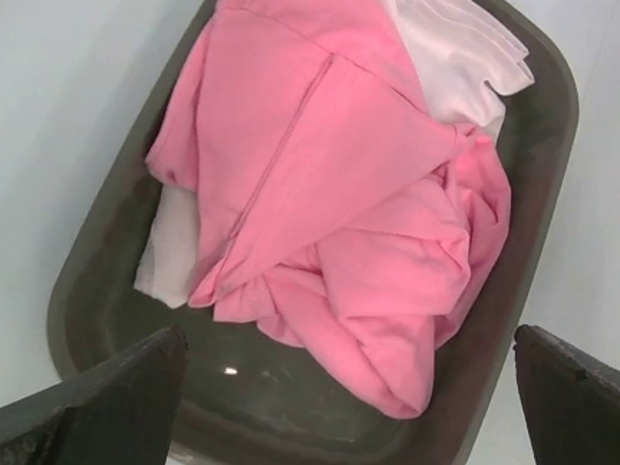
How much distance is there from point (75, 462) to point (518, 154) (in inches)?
15.92

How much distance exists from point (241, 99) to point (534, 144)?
224mm

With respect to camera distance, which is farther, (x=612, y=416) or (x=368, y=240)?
(x=368, y=240)

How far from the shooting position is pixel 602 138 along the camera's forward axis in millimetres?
471

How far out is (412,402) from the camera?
1.205 ft

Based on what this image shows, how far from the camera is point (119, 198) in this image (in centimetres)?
31.9

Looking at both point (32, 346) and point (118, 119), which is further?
point (118, 119)

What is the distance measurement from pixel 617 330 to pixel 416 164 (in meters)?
0.23

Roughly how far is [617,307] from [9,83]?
471mm

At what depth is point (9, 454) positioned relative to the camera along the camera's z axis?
7.5 centimetres

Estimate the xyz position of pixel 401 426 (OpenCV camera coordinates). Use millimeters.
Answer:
(63, 135, 377)

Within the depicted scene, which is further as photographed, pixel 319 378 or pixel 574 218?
pixel 574 218

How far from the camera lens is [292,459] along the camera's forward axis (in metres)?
0.34

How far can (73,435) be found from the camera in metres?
0.09

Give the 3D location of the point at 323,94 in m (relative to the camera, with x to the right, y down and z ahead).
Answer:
(0.009, -0.085, 0.354)

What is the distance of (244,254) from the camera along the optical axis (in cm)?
34.5

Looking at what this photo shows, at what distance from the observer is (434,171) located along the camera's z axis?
39.4cm

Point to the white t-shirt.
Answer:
[458, 40]
